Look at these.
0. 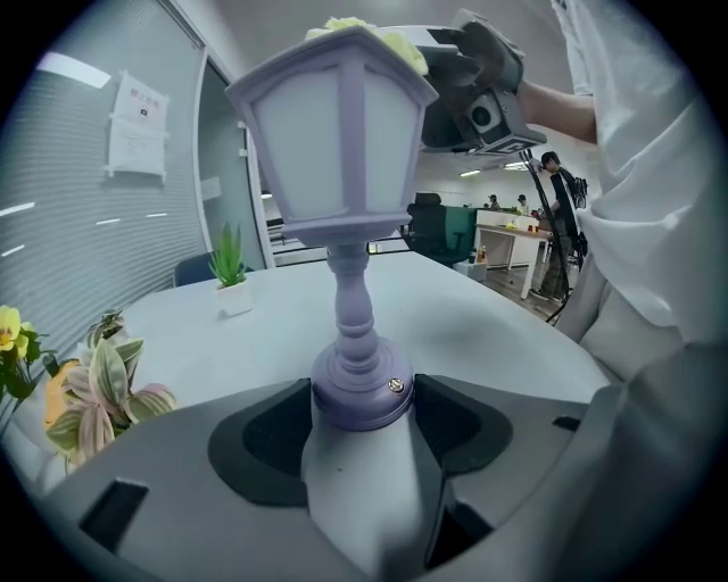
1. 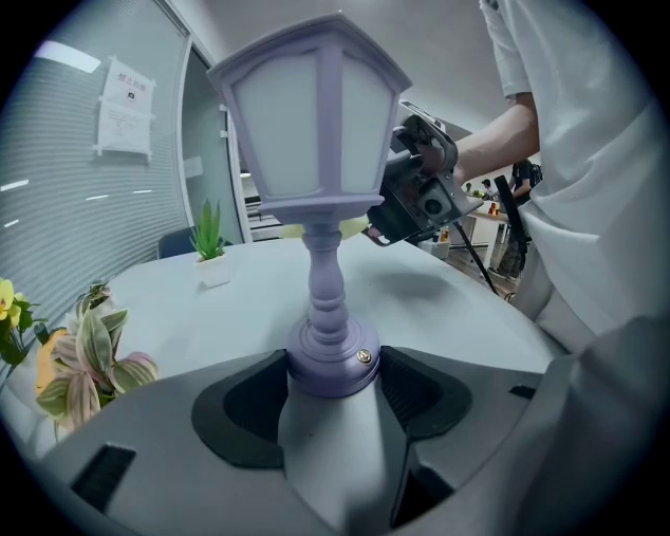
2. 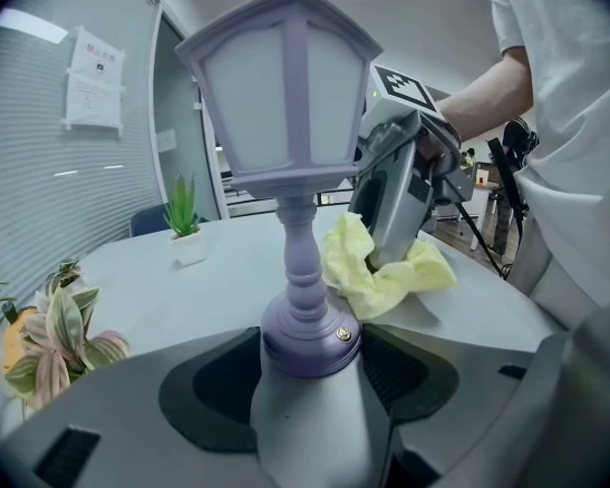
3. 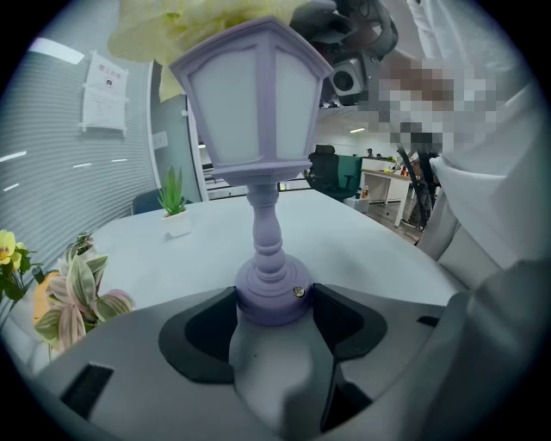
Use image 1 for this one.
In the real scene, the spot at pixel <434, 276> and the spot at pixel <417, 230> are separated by 96 mm, point to point.
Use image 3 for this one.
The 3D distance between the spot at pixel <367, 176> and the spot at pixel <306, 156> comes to 2893 mm.
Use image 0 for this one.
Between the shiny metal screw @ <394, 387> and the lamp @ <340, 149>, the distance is 116 mm.
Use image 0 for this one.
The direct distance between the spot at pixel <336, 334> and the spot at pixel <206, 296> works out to 356 mm.
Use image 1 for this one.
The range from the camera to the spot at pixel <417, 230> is 168 mm.
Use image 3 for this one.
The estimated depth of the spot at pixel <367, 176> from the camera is 2157 mm.
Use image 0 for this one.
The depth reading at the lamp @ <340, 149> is 40 mm.
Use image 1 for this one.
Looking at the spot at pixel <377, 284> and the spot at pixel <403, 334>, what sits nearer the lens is the spot at pixel <403, 334>.
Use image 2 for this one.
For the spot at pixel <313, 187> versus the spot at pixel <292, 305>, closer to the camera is the spot at pixel <313, 187>.
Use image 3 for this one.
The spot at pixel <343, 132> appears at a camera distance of 2816 mm.
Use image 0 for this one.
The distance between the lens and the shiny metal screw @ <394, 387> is 97 mm.
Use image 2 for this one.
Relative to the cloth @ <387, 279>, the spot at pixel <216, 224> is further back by 333 mm.
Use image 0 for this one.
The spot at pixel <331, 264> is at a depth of 72 mm.
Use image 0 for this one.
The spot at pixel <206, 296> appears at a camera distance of 311 mm.
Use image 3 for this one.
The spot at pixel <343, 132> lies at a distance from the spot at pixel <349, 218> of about 3866 mm.
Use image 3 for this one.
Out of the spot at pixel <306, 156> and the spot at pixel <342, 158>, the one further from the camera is the spot at pixel <342, 158>.
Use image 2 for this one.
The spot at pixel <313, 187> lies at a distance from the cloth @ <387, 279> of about 78 mm.
